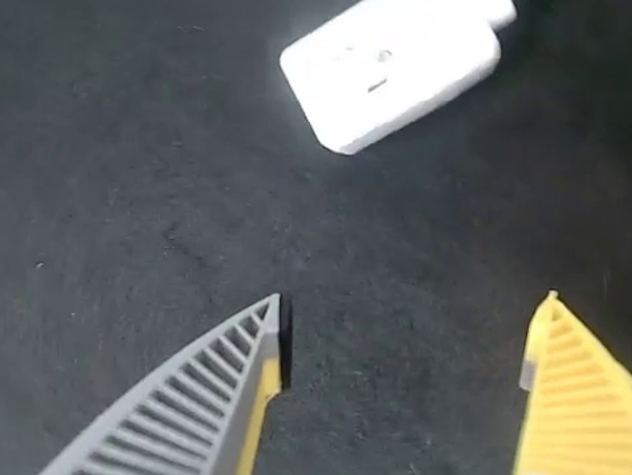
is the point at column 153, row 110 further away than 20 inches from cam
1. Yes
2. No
2
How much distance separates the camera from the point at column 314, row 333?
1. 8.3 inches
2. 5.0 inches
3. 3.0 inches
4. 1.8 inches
1
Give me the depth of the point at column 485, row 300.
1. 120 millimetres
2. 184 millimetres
2
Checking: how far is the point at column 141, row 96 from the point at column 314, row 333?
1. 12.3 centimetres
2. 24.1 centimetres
1
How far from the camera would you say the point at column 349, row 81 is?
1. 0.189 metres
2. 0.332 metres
1
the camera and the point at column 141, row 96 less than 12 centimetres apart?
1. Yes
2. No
2
